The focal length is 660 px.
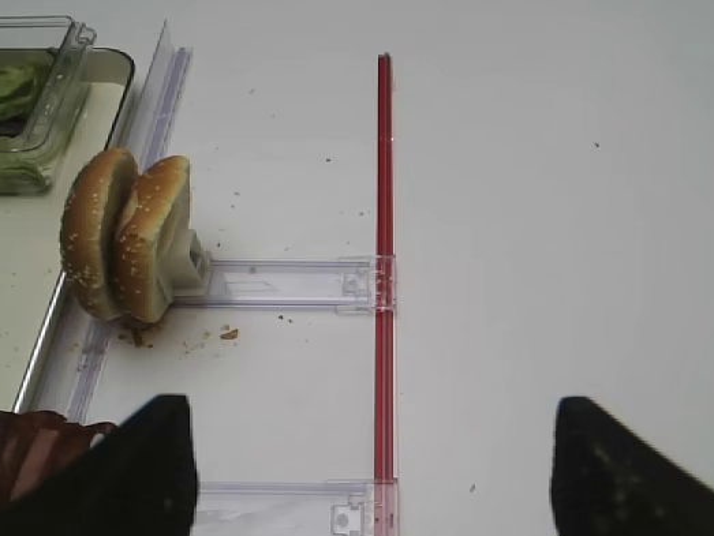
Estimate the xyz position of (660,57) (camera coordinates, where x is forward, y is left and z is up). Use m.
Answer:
(0.535, -0.245, 0.170)

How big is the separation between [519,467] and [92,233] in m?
0.24

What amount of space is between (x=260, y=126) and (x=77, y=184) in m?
0.18

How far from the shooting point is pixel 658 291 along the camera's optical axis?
40.2cm

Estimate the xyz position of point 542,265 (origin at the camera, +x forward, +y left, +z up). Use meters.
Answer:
(0.415, -0.116, 0.002)

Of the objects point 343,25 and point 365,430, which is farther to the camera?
point 343,25

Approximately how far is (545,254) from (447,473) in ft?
0.52

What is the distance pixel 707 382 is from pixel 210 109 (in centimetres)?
38.1

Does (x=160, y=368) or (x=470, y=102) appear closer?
(x=160, y=368)

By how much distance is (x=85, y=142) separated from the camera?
485 mm

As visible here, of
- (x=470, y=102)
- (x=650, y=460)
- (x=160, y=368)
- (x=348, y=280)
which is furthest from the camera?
(x=470, y=102)

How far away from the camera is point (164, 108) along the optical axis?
508 millimetres

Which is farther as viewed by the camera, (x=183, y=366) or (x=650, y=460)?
(x=183, y=366)

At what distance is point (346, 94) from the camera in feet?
1.69

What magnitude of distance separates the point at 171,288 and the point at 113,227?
0.195 ft

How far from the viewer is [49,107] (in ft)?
1.47

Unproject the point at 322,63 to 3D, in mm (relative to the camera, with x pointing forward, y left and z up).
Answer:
(539, 27, 165)

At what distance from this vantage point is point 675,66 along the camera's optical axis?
52.9cm

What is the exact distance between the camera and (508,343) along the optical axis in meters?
0.38

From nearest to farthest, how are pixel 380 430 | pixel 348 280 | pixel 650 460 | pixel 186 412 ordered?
pixel 650 460, pixel 186 412, pixel 380 430, pixel 348 280

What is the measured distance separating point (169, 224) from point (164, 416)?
0.831ft

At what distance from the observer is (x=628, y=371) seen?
14.59 inches

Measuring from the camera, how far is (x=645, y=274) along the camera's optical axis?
0.41m
